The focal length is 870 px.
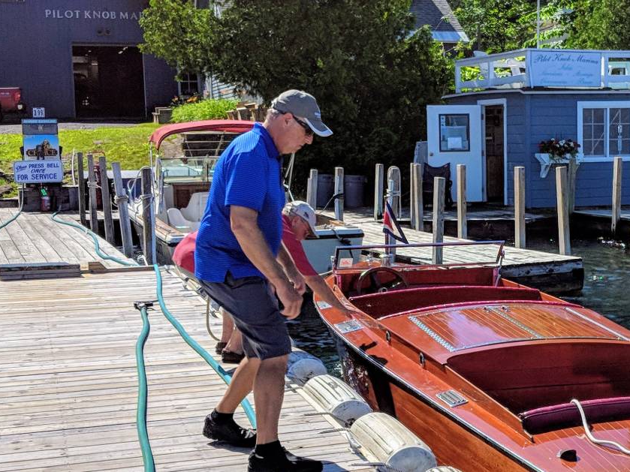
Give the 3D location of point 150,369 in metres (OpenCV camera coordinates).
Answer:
(-1.06, 0.86, 5.58)

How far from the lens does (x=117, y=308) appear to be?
7.51 meters

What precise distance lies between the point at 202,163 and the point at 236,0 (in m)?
5.27

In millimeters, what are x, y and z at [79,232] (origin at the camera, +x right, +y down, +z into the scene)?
(-4019, -64, 14744)

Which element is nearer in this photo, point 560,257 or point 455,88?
point 560,257

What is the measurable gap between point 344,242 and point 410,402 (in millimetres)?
6277

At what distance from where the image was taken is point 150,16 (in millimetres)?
18409

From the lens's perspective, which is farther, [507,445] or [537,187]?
[537,187]

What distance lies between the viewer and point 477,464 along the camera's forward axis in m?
4.80

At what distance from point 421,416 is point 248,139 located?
2.52 meters

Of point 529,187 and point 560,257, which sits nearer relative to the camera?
point 560,257

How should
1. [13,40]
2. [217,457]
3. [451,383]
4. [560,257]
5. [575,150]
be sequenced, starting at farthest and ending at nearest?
[13,40]
[575,150]
[560,257]
[451,383]
[217,457]

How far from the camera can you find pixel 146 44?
19.3m

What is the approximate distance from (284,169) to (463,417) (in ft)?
43.7

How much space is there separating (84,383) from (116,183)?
8.68m

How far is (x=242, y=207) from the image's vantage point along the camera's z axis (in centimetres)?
350

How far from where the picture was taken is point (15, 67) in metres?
30.1

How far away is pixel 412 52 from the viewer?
1963cm

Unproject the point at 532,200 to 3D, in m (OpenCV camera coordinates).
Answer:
(4.51, -0.73, 18.12)

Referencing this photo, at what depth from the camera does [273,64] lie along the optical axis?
18.2 meters

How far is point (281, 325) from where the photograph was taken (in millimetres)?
3749

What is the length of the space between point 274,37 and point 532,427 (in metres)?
14.6

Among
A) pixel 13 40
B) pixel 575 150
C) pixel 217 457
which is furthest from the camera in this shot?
pixel 13 40
